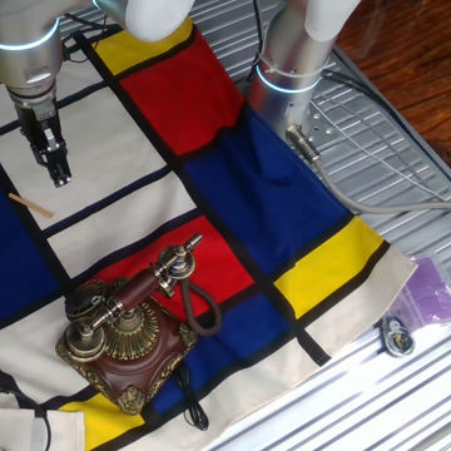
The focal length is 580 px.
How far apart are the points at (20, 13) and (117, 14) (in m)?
0.106
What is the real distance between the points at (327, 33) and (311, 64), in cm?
7.1
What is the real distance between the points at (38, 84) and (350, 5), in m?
0.527
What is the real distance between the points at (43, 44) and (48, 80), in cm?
6.1
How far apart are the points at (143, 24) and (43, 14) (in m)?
0.120
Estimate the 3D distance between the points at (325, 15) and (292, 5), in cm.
5.8
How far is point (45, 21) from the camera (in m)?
0.672
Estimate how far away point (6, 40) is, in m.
0.670
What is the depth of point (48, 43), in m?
0.700
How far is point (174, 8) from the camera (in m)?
0.638
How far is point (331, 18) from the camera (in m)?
0.922
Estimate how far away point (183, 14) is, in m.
0.659
